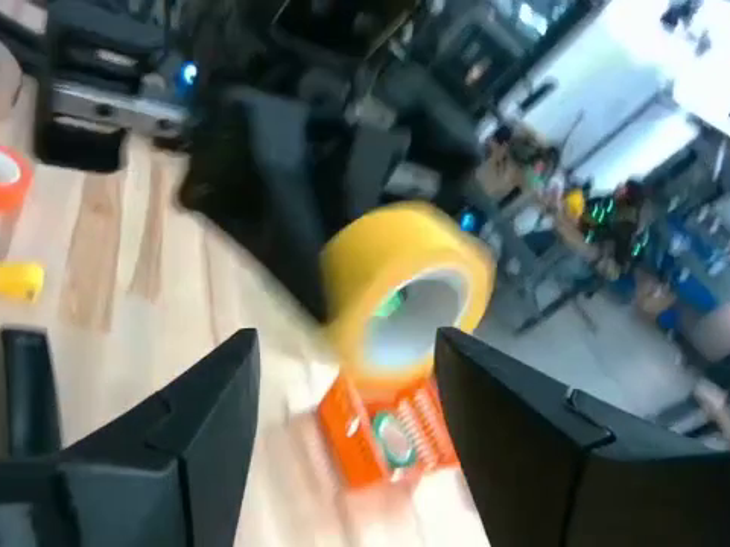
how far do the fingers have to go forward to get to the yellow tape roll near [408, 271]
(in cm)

Close to 4.3 centimetres.

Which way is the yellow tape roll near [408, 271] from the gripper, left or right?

Right for the yellow tape roll near [408, 271].

